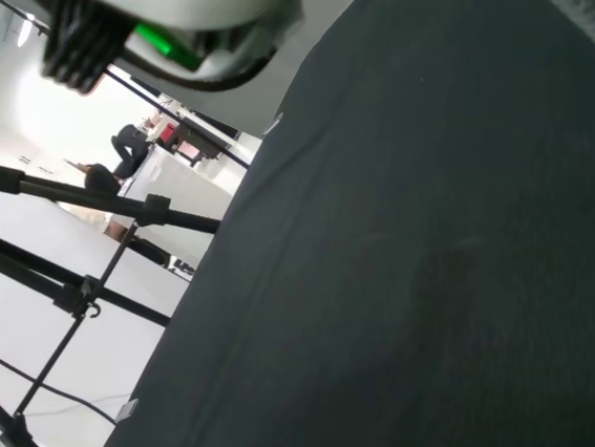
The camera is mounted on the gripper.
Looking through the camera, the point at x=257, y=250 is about 58 cm away.
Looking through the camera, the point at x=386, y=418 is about 26 cm away.
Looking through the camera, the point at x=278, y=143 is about 78 cm away.
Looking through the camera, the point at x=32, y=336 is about 201 cm away.
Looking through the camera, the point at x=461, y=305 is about 26 cm away.
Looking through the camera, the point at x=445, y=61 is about 44 cm away.
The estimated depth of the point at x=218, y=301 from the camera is 60 cm.
